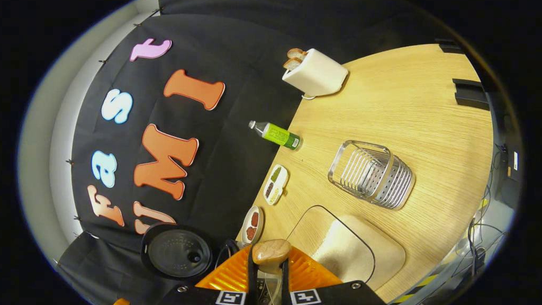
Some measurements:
Query: How far is the surface at <394, 218> from me, looking through this camera? Answer in a sentence.
Result: That's 192 mm.
Query: Which is closest to the camera between the surface at <371, 231> and the surface at <260, 216>? Answer in a sentence.
Result: I'd say the surface at <371, 231>.
Query: Depth ordering question: the surface at <333, 153> in front of the surface at <188, 166> relative to the camera? True or false?
Result: True.
Query: what is distance of the surface at <312, 83> to the camera
Answer in a sentence.
Result: That's 503 mm.
Query: Along the viewing direction, how far away is the surface at <234, 169>? Answer in a sentence.
Result: Its depth is about 841 mm.
Query: Estimate, in the real 3D scene, the distance from the surface at <333, 153> to the surface at <394, 218>. Tell me briefly.
Result: Roughly 260 mm in a straight line.
Query: Give me the direct distance from the surface at <188, 166> to the surface at <260, 216>. Answer in a sentence.
Result: I'd say 457 mm.
Query: How far is the surface at <234, 169> located from the surface at <371, 231>? Tell me briefly.
Result: 725 mm or so.
